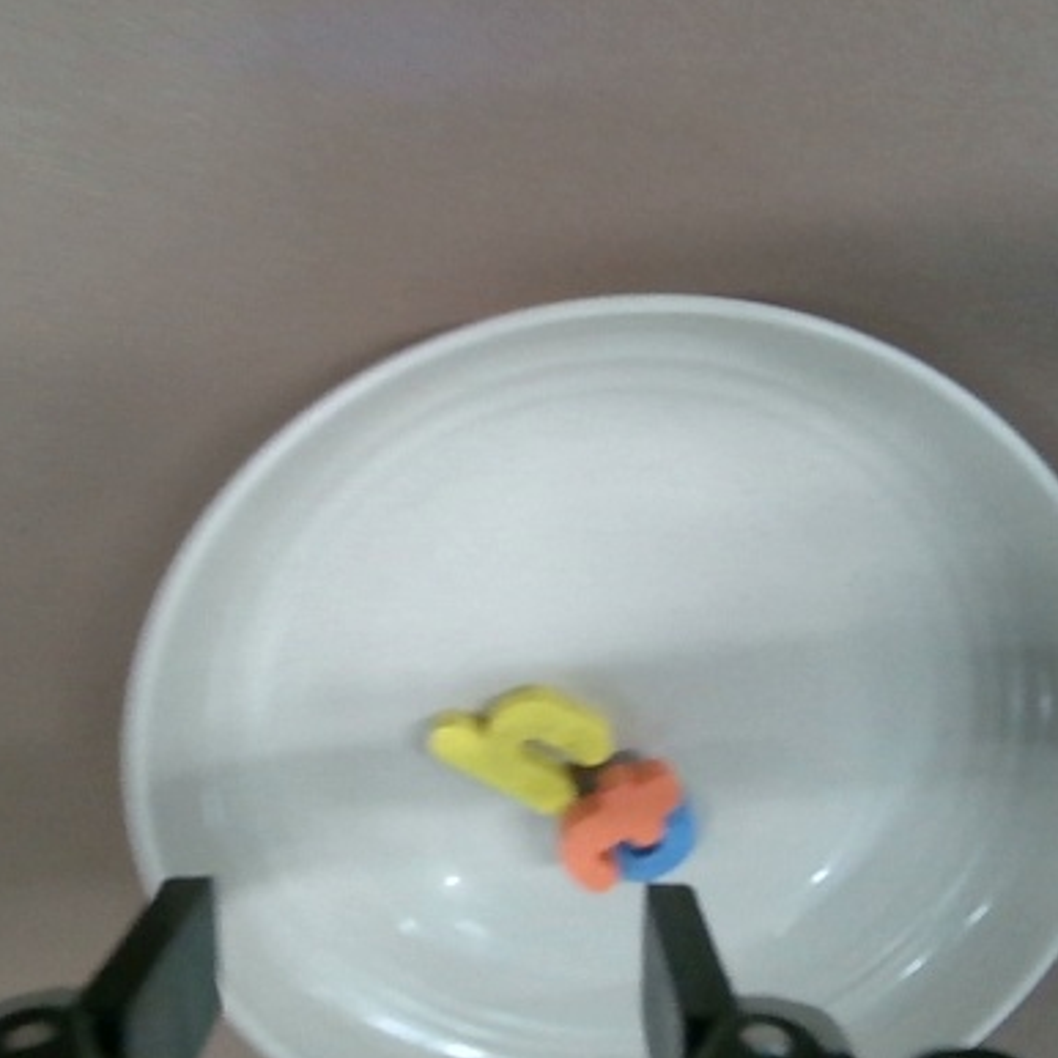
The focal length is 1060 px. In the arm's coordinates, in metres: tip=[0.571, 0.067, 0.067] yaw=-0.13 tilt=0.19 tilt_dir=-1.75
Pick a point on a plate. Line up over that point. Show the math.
Plate: at (727, 522)
Spot straight below the gripper: (453, 744)
Offset right in the picture ≈ 0.055 m
Offset up in the picture ≈ 0.048 m
Picture right, in the arm's axes = (cos(yaw), sin(yaw)) = (cos(-0.13), sin(-0.13)) = (0.992, -0.130)
Picture up, in the arm's axes = (-sin(yaw), cos(yaw)) = (0.130, 0.992)
Move = offset right × picture right + offset up × picture up = 0.055 × (0.992, -0.130) + 0.048 × (0.130, 0.992) = (0.061, 0.040) m
New position = tip + move = (0.571, 0.067) + (0.061, 0.040) = (0.632, 0.107) m
Length of the move = √(0.061² + 0.040²) = 0.073 m
Lined up before moving (within 0.02 m)? 0.073 ≥ 0.02, so no
